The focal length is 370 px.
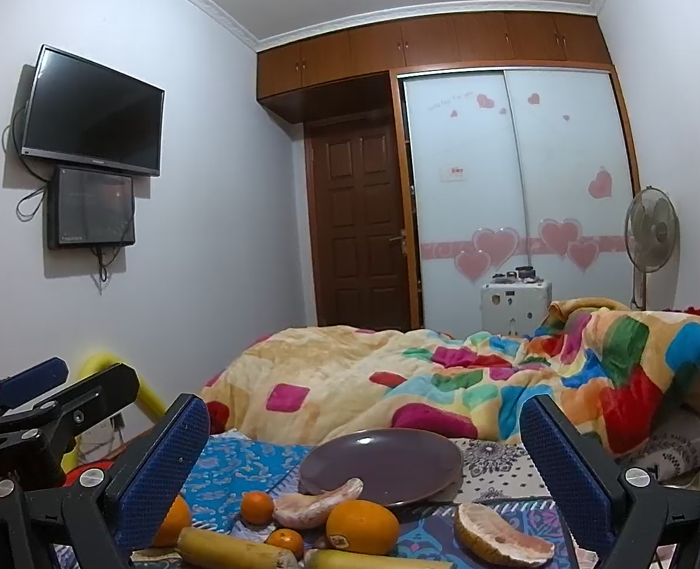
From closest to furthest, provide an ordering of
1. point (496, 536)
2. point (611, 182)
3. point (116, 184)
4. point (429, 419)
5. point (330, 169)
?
point (496, 536)
point (429, 419)
point (116, 184)
point (611, 182)
point (330, 169)

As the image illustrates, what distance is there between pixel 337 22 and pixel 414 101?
0.880 metres

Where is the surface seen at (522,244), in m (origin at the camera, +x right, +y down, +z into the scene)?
(1.034, -0.249, 2.046)

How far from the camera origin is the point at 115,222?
1233 mm

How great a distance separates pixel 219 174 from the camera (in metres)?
2.055

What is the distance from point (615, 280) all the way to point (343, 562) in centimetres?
231.3

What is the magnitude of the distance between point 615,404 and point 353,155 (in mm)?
2766

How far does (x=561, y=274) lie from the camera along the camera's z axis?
1962mm

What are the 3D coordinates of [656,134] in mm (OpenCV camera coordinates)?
(1693, -861, 1390)

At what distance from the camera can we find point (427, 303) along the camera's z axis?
2259 millimetres

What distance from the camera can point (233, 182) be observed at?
221.1 cm

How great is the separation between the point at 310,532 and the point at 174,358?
5.085ft

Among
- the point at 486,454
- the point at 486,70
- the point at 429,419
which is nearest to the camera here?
the point at 486,454

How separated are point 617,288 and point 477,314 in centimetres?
93.2

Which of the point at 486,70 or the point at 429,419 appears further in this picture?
the point at 486,70

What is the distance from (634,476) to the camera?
57 mm

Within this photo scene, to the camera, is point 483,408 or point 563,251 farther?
point 563,251

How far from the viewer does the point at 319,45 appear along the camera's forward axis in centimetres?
227.2

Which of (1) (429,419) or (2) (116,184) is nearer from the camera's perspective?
(1) (429,419)

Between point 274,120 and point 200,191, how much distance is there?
120.6 cm

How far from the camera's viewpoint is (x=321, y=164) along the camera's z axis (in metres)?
3.025

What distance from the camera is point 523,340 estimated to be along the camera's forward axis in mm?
1145

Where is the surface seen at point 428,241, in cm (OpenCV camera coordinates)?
(48.3, -26.5, 223.9)
